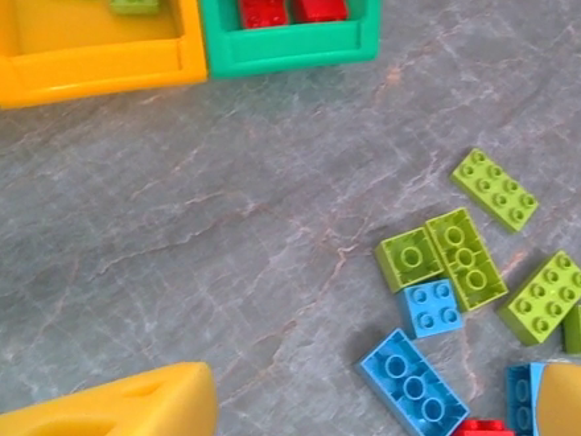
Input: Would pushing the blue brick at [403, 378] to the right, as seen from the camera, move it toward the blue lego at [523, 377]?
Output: yes
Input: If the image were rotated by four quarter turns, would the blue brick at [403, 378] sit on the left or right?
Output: right
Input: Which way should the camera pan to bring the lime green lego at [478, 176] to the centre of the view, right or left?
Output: right
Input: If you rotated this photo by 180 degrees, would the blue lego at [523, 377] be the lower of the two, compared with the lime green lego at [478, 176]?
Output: no
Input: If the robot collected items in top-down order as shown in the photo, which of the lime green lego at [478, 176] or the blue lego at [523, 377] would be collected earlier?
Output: the lime green lego
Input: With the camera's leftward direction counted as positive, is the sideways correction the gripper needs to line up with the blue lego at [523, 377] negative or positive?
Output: negative
